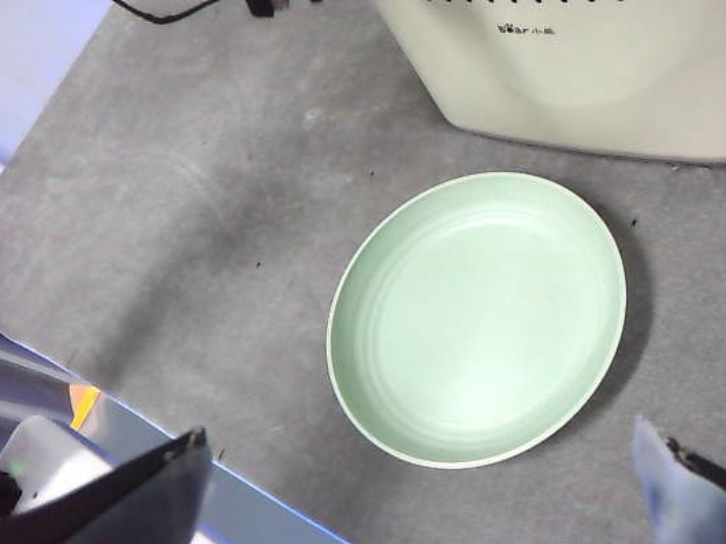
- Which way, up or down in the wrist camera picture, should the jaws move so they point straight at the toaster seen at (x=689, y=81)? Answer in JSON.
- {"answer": "up"}
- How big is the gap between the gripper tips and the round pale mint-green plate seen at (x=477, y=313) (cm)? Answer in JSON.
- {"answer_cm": 27.0}
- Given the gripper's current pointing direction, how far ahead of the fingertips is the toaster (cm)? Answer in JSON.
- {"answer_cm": 21.1}
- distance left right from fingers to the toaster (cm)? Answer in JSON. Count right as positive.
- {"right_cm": 12.8}
